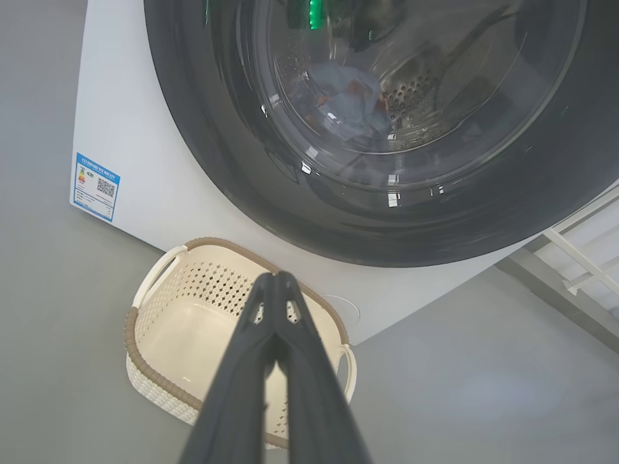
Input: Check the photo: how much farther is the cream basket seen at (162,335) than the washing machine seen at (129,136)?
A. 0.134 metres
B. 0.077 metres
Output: B
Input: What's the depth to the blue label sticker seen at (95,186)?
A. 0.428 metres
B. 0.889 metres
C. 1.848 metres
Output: A
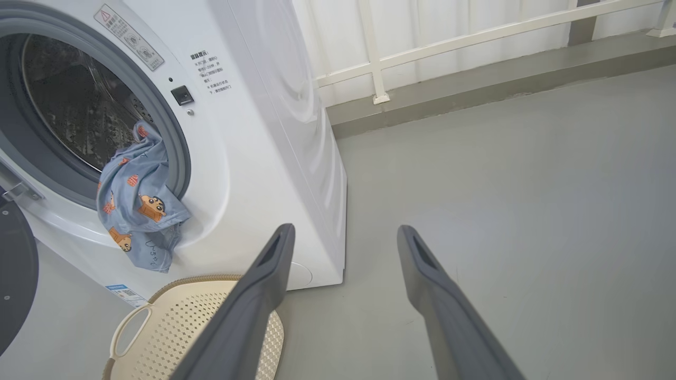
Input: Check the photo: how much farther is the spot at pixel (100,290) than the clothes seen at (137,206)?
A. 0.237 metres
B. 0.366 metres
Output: B
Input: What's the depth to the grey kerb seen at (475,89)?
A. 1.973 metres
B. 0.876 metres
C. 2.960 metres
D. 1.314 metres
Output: B
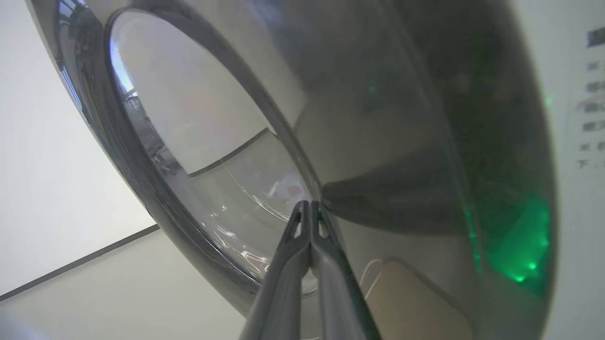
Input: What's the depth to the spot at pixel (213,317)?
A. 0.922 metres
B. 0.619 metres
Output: B
